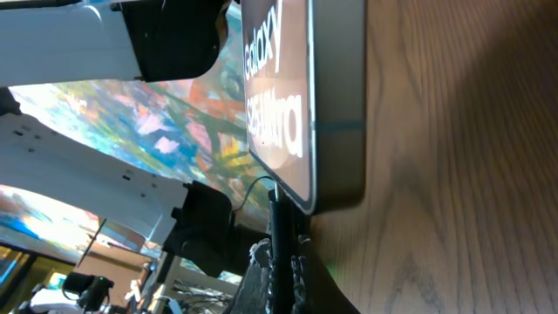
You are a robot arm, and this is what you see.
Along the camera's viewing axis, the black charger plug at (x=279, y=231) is 80 mm out.
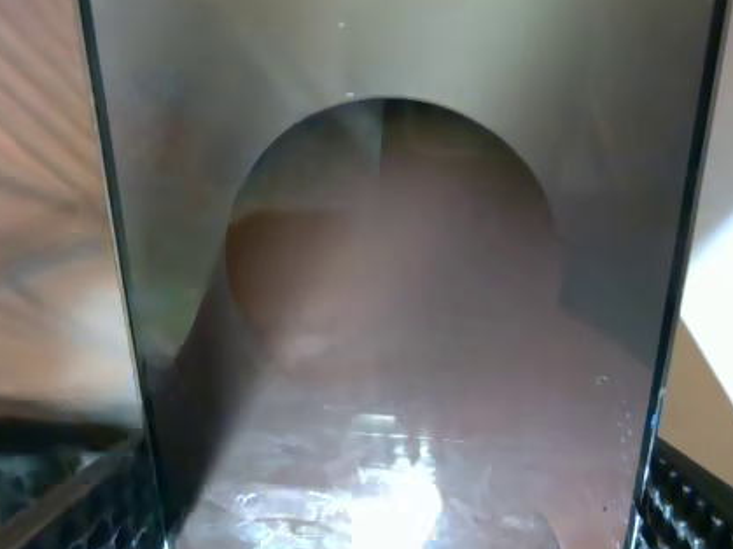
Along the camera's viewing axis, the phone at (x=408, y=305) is 86 mm out.
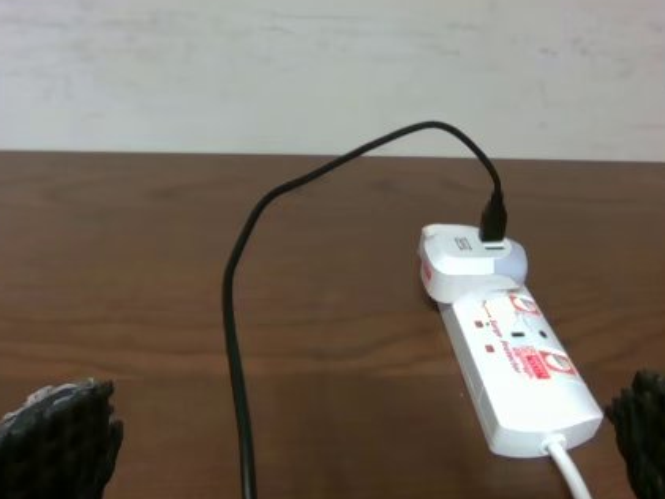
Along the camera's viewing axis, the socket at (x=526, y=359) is 303 mm out.
